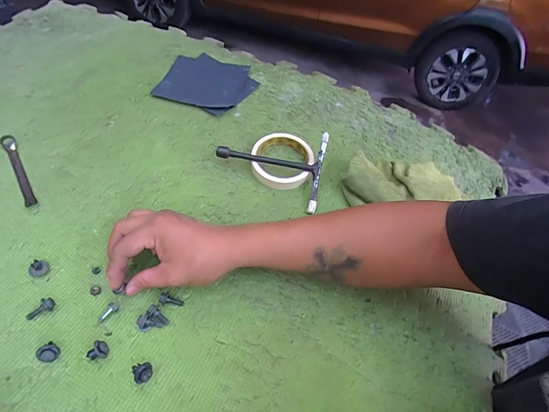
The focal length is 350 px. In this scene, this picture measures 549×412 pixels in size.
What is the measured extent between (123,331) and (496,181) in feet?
2.006

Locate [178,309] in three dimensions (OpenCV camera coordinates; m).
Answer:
(-0.108, 0.116, 0.388)

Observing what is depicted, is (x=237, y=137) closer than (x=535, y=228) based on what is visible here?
No

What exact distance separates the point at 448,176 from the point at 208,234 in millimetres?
411

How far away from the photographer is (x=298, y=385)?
35.7 centimetres

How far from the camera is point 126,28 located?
2.318 feet

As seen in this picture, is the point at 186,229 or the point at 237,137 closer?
the point at 186,229

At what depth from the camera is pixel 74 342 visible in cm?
34.6

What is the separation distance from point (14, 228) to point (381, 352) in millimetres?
460

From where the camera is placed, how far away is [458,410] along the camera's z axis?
373mm

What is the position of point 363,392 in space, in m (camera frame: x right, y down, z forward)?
(0.094, 0.196, 0.364)

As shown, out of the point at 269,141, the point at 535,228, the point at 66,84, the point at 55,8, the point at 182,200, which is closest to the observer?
the point at 535,228

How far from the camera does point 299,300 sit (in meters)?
0.414

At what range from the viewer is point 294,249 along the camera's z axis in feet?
1.231

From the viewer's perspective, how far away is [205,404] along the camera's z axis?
331 mm

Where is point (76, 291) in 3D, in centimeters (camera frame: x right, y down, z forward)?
(-22.0, 9.5, 38.2)

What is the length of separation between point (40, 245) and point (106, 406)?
0.680 ft

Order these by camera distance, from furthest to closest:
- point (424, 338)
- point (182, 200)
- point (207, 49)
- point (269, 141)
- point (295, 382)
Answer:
point (207, 49) > point (269, 141) > point (182, 200) > point (424, 338) > point (295, 382)

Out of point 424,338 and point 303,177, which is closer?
point 424,338

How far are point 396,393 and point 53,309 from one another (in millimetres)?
375

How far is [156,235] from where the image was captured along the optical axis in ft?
1.158

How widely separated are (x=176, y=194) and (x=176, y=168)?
0.049 meters

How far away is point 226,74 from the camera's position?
24.56 inches
